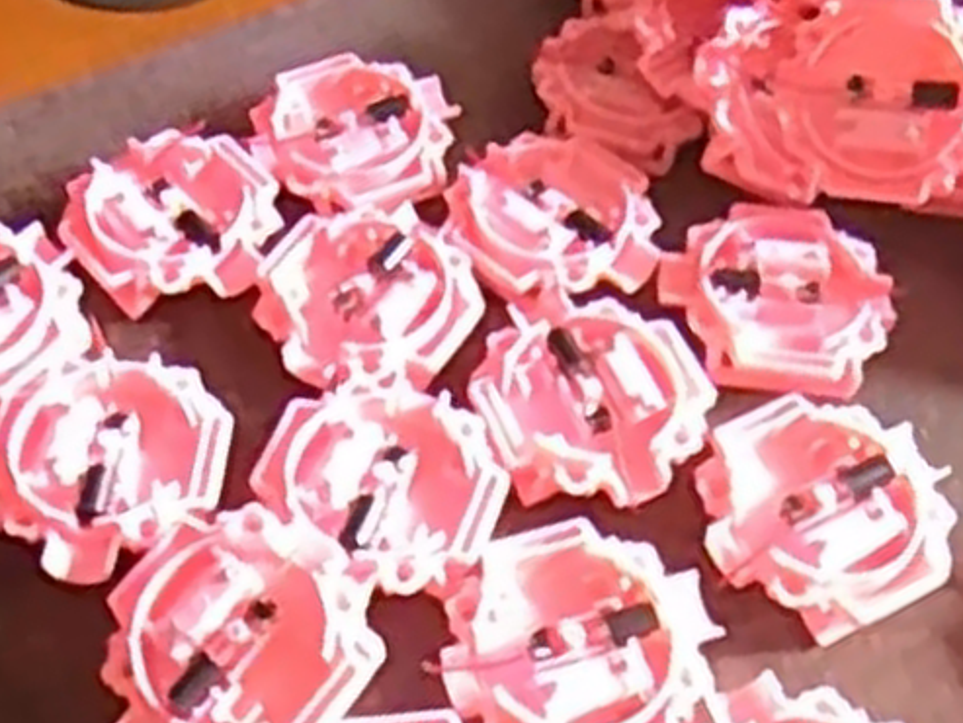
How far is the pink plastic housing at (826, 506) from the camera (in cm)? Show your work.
Edge pixels: (703, 512), (956, 514)
Actual span ≈ 5.6 cm
Span in the image = sqrt((956 - 703)^2 + (514 - 512)^2) = 253 px
Focal length ≈ 1480 px
Distance = focal length * actual span / span in the image = 1480 * 5.6 / 253 = 32.8 cm
